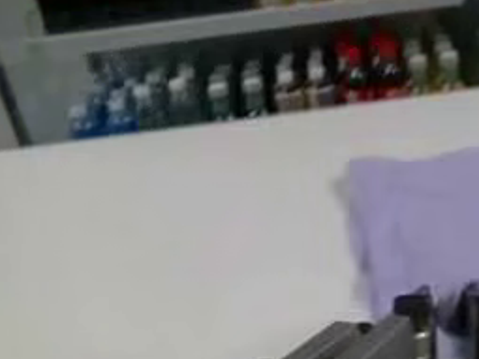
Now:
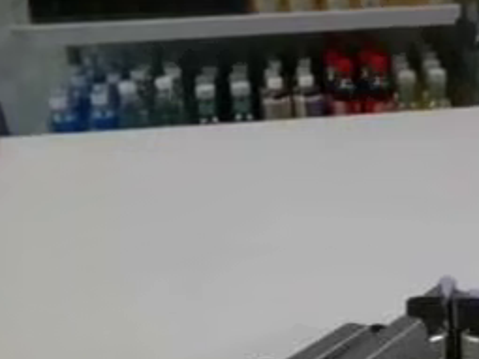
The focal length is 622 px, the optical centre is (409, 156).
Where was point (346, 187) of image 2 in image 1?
[305, 185]
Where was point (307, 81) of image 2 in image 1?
[317, 73]
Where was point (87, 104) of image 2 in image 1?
[105, 110]
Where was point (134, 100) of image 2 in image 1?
[148, 103]
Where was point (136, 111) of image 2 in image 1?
[152, 114]
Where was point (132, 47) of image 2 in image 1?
[147, 51]
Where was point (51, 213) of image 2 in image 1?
[12, 228]
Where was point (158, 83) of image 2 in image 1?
[172, 85]
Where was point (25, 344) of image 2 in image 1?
out of view
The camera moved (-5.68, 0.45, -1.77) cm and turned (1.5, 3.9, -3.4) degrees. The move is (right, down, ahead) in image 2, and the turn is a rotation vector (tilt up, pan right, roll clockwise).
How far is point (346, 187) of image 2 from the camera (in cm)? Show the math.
Same point in image 1: (305, 185)
Lens distortion: small
Without the rotation = (305, 185) rotated by (-1.5, -3.9, 3.4) degrees = (259, 194)
Shift in x = 259 - 346 = -87 px
Pixels from centre = 259 - 409 = -150 px
Depth = (focal length × move right - pixels from centre × move ahead) / shift = (622 × (-5.68) - (-150) × (-1.77)) / (-87) = (-3532.96 - 265.5) / (-87) = -3798.46 / (-87) = 43.7 cm
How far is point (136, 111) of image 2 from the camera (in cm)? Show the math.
Same point in image 1: (152, 114)
Lens distortion: small
Without the rotation = (152, 114) rotated by (-1.5, -3.9, 3.4) degrees = (104, 112)
Shift in x = 104 - 136 = -32 px
Pixels from centre = 104 - 409 = -305 px
Depth = (focal length × move right - pixels from centre × move ahead) / shift = (622 × (-5.68) - (-305) × (-1.77)) / (-32) = (-3532.96 - 539.85) / (-32) = -4072.81 / (-32) = 127.3 cm
